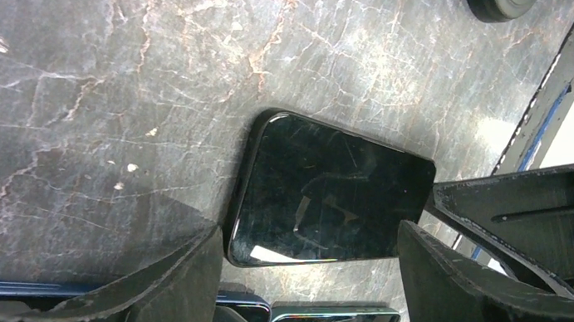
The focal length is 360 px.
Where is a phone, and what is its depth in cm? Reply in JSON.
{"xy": [329, 187], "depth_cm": 17.6}
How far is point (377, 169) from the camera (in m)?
0.20
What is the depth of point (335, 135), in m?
0.17
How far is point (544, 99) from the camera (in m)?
0.38
